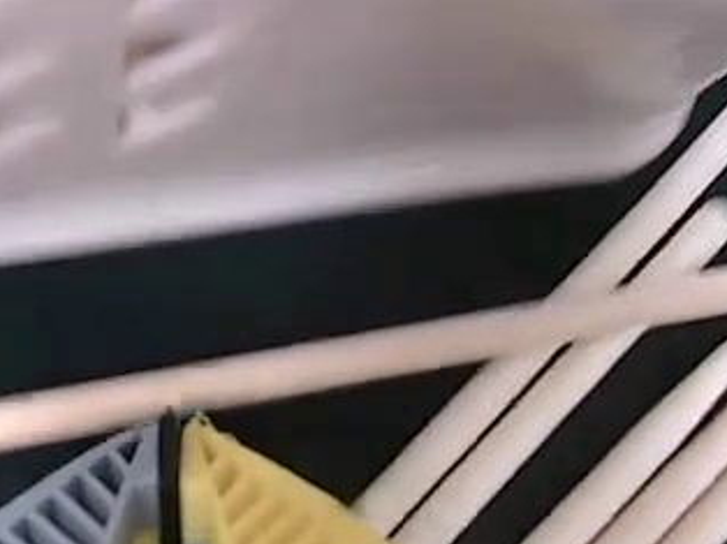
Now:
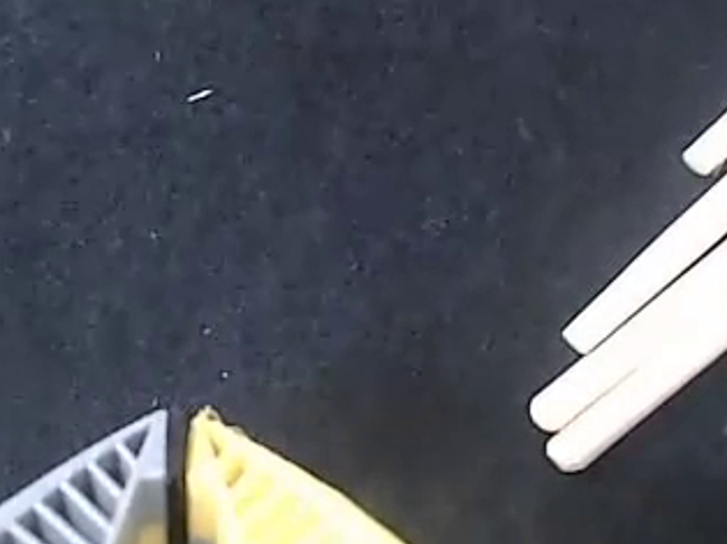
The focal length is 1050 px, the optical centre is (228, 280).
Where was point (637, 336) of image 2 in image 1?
out of view
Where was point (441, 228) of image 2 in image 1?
out of view
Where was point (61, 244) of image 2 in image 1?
out of view
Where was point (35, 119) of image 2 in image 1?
out of view
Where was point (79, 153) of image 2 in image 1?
out of view
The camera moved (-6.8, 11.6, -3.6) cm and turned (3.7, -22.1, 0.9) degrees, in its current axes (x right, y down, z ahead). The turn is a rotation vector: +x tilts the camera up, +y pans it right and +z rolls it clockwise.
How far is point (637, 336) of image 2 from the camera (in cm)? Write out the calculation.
Same point in image 1: out of view, so can't triangulate
Depth by eye ~ 14.5 cm
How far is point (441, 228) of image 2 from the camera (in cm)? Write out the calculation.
Same point in image 1: out of view, so can't triangulate
Depth by eye ~ 15.9 cm
